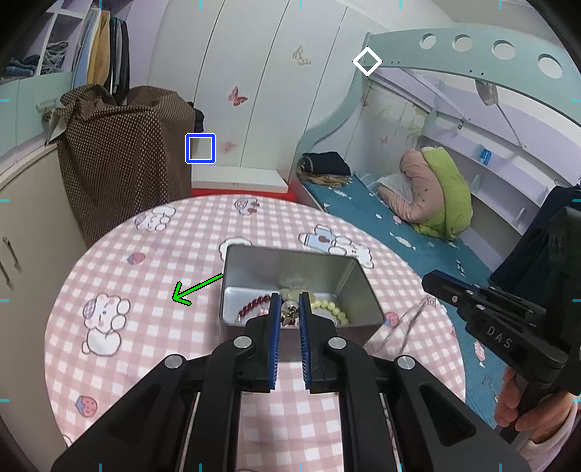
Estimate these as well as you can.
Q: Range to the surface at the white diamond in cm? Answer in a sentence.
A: The camera depth at the surface at the white diamond is 111.9 centimetres.
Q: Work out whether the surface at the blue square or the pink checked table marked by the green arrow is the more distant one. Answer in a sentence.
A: Comparing the pink checked table marked by the green arrow and the surface at the blue square, the more distant object is the surface at the blue square.
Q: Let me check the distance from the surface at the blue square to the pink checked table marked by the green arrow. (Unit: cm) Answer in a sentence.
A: Measured in 3D, the distance from the surface at the blue square to the pink checked table marked by the green arrow is 140.9 centimetres.
